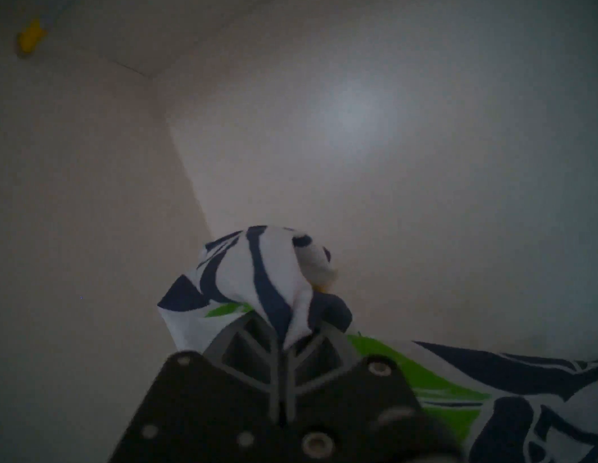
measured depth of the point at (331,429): 5.5 cm
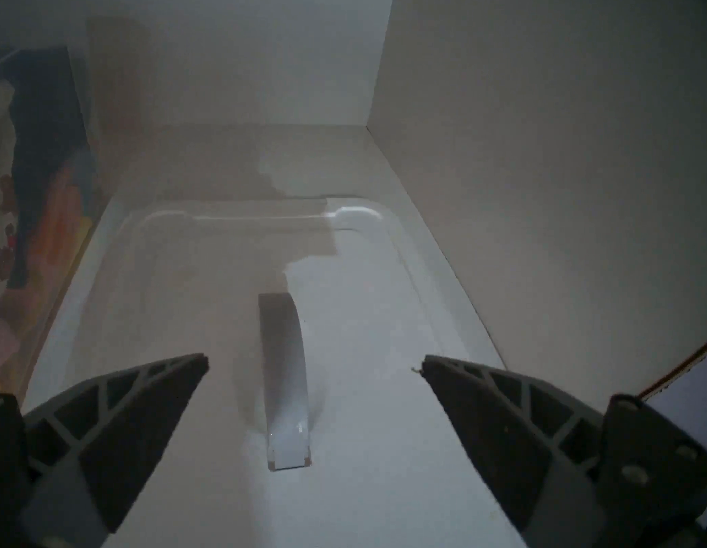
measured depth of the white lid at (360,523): 18.2 cm
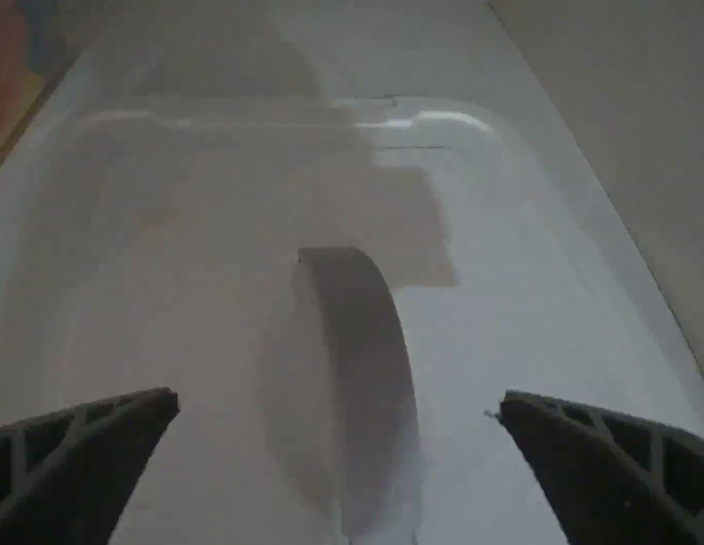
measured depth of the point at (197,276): 22.5 cm
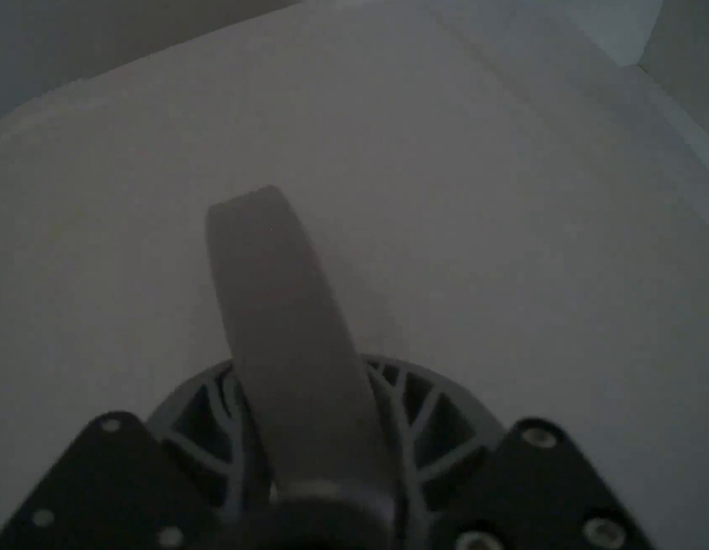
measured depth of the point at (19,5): 25.3 cm
